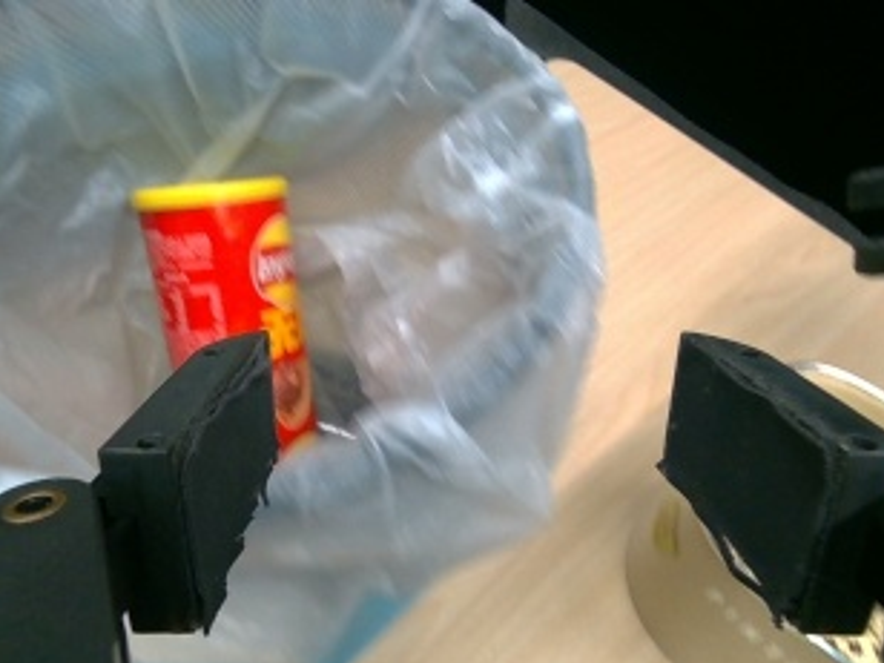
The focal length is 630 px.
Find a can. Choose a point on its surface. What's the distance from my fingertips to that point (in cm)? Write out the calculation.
Where the fingertips would meet: at (475, 386), depth ≈ 11.4 cm
Can: at (216, 228), depth ≈ 26.3 cm
Forward = object depth - fingertip depth = 26.3 - 11.4 = 14.9 cm
Right of the fingertips ≈ -9.6 cm
Down from the fingertips ≈ -5.7 cm
Distance = sqrt(forward^2 + right^2 + down^2) = sqrt(14.9^2 + (-9.6)^2 + (-5.7)^2) = 18.6 cm
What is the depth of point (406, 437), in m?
0.155
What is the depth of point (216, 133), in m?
0.276
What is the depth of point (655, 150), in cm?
63.1
